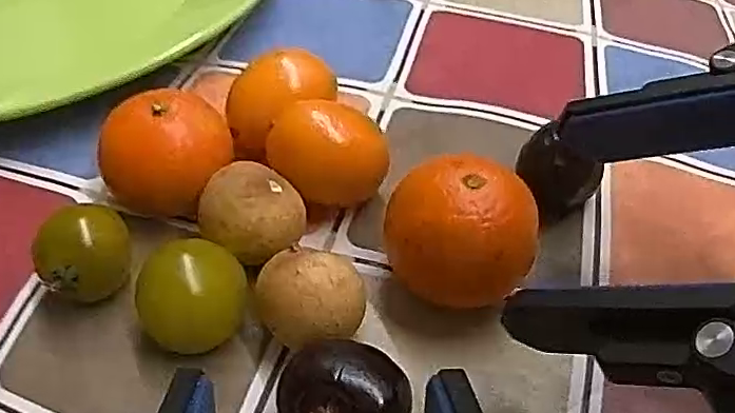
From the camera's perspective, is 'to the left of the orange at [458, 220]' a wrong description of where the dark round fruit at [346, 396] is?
no
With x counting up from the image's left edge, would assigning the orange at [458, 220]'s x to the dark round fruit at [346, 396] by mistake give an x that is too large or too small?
too large
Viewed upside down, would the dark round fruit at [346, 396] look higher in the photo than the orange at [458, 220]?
yes
